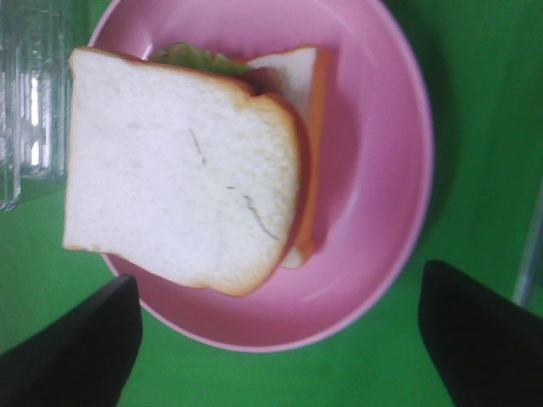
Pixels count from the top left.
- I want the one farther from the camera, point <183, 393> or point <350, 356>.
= point <183, 393>
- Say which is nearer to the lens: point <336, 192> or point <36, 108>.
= point <336, 192>
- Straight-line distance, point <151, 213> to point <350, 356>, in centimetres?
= 13.7
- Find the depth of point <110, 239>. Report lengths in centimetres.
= 21.0
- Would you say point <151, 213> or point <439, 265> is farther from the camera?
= point <151, 213>
